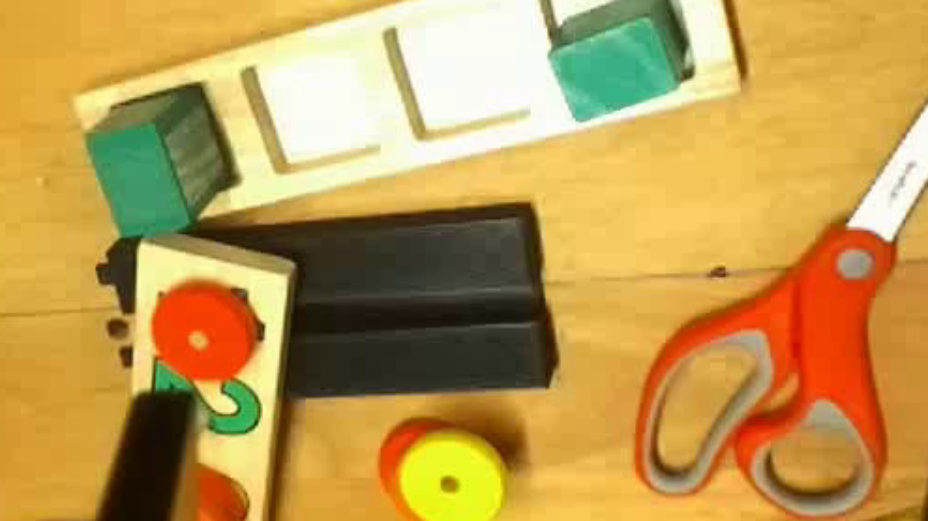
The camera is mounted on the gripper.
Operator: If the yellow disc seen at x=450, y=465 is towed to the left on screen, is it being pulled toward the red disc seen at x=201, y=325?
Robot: Yes.
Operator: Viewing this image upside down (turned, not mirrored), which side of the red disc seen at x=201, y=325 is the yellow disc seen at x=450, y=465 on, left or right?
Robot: Left.
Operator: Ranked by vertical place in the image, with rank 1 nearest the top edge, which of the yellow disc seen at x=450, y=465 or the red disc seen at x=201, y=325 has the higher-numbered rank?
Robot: The yellow disc.
